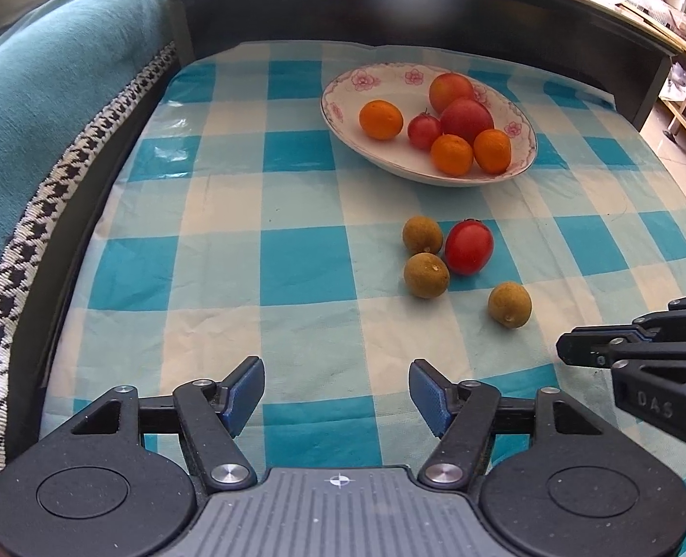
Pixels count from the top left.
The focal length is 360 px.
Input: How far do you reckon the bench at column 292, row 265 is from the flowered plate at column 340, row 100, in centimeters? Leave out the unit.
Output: 16.6
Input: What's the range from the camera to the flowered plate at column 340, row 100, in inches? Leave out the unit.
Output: 11.5
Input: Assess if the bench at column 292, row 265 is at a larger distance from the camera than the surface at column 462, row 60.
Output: Nope.
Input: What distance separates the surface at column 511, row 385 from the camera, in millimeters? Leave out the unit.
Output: 184
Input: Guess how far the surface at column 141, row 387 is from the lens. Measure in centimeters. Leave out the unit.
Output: 17.1
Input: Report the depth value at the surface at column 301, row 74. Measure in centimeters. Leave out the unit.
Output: 34.1
